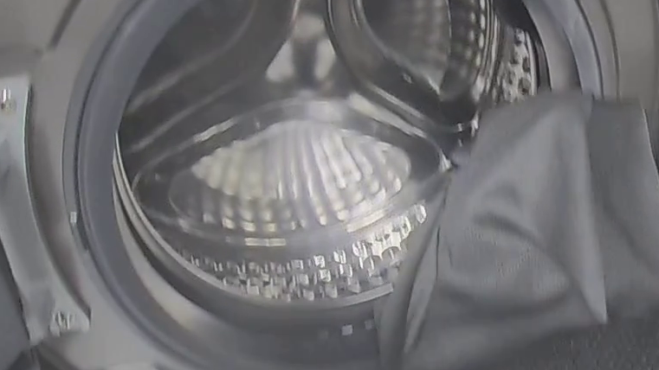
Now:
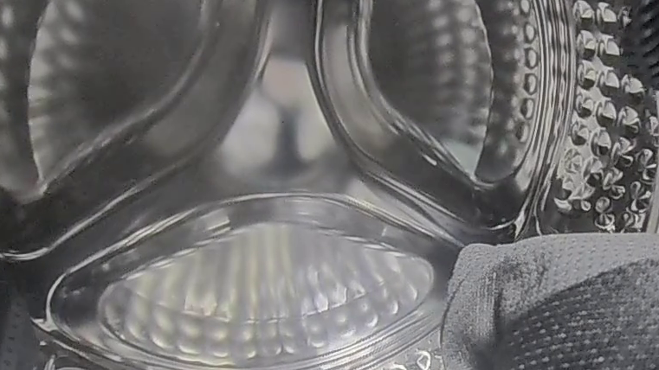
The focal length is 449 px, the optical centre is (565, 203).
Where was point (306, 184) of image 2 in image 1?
[319, 94]
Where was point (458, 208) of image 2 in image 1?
[428, 113]
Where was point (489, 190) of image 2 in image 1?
[450, 101]
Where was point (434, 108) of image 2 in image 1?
[412, 41]
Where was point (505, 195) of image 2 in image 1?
[462, 105]
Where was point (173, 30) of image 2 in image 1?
out of view
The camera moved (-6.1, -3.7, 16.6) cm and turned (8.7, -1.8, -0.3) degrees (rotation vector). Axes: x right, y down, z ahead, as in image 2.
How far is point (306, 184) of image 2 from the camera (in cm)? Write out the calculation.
Match in image 1: (319, 94)
Lens distortion: too large to triangulate
Depth ≈ 32.1 cm
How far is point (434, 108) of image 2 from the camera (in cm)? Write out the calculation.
Match in image 1: (412, 41)
Lens distortion: too large to triangulate
Depth ≈ 36.2 cm
